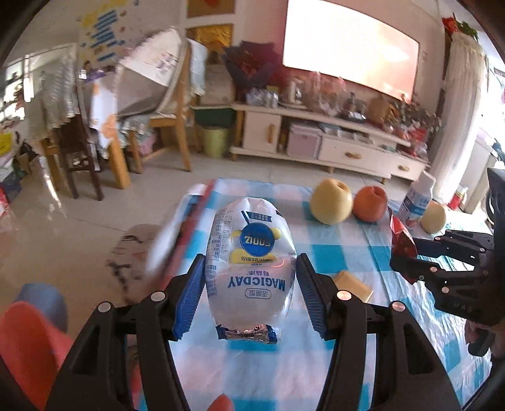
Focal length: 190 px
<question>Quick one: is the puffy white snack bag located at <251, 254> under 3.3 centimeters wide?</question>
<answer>nope</answer>
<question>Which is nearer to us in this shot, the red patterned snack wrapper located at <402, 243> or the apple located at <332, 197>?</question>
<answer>the red patterned snack wrapper</answer>
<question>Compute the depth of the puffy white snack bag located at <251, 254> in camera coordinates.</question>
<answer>114 millimeters</answer>
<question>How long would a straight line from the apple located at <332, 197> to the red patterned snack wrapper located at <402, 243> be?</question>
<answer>167 millimeters</answer>
